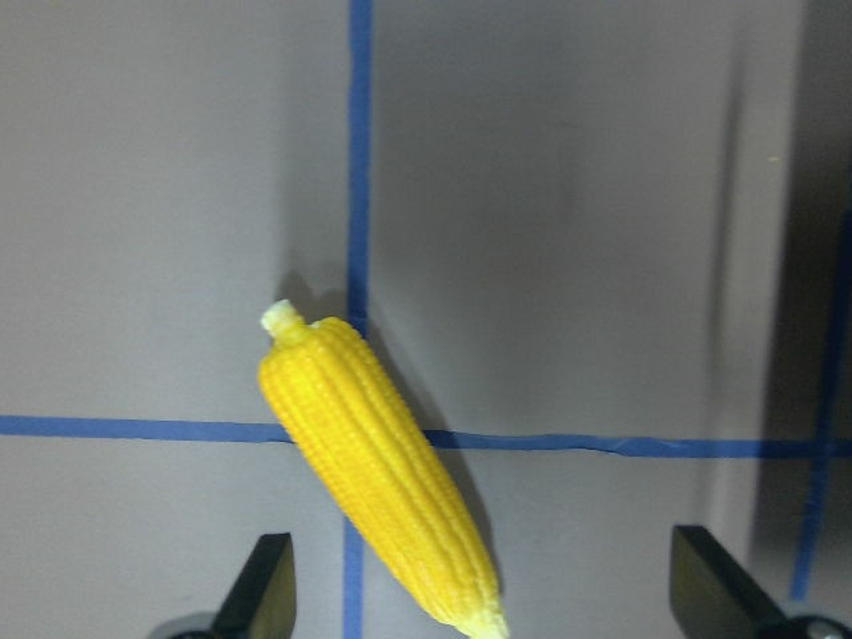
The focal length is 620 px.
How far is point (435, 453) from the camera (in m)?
0.312
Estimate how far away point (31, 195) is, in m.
0.277
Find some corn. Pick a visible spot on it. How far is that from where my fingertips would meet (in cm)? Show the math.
Where the fingertips would meet: pixel (477, 543), depth: about 16.0 cm
Corn: pixel (326, 386), depth: about 25.4 cm
Forward = object depth - fingertip depth = 25.4 - 16.0 = 9.4 cm
Right of the fingertips: about -5.5 cm
Down from the fingertips: about -3.1 cm
Distance = sqrt(forward^2 + right^2 + down^2) = sqrt(9.4^2 + (-5.5)^2 + (-3.1)^2) = 11.3 cm
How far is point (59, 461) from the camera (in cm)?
30.0
